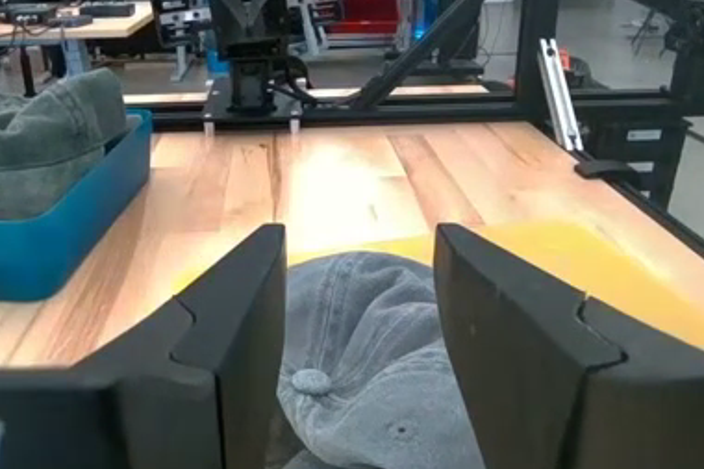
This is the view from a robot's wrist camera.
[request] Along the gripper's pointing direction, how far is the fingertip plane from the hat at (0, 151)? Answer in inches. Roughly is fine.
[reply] 13
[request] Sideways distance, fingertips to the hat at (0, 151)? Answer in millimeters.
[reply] left: 249
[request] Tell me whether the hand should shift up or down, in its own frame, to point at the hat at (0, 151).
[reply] down
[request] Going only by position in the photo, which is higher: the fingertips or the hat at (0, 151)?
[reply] the hat at (0, 151)
